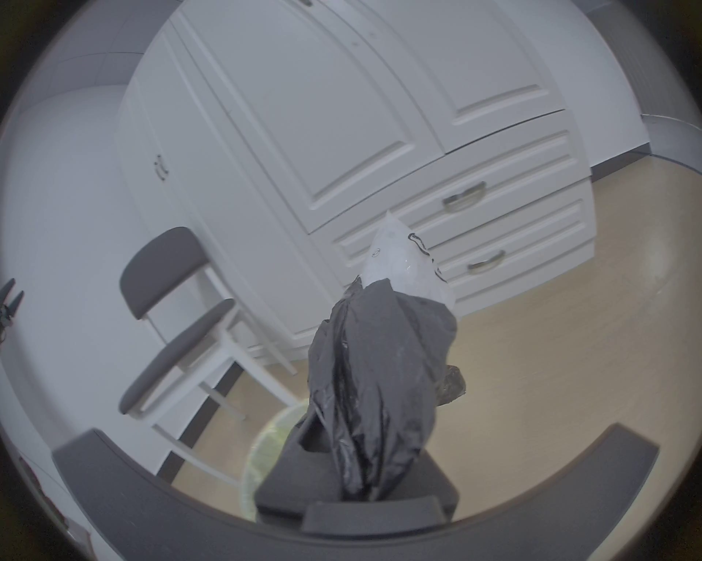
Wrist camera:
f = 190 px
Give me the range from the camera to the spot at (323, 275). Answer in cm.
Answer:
That's 57.4 centimetres.
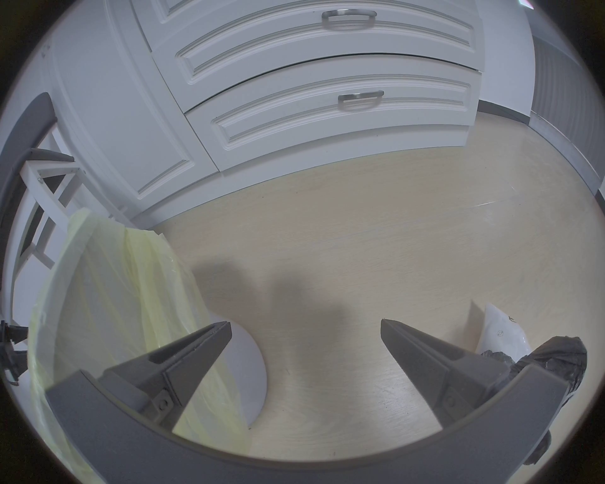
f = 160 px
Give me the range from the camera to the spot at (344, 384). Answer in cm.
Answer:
That's 15.9 centimetres.
